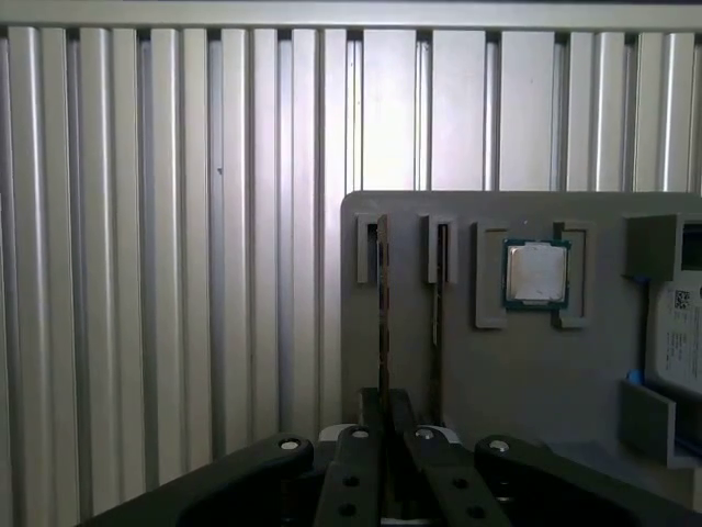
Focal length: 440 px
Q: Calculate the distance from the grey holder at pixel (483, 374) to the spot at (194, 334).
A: around 16.7 cm
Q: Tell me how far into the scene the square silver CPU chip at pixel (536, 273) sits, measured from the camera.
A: around 23.0 cm
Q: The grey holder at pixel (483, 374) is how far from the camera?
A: around 24.4 cm
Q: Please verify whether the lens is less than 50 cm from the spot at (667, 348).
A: yes
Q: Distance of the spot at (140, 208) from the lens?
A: around 24.6 cm
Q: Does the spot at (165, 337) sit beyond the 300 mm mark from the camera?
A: no
